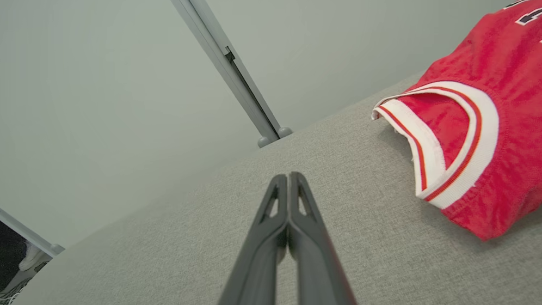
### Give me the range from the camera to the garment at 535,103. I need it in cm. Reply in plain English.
16.3 cm from the camera.

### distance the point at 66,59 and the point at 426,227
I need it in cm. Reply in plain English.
I'd say 86.5 cm.

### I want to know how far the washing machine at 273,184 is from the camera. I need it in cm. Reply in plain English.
I can't answer that: there isn't a washing machine in the photo.

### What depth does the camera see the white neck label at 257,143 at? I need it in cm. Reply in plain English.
This image doesn't seem to have a white neck label in it.

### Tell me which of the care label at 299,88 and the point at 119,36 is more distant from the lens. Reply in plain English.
I don't see any care label in this image.

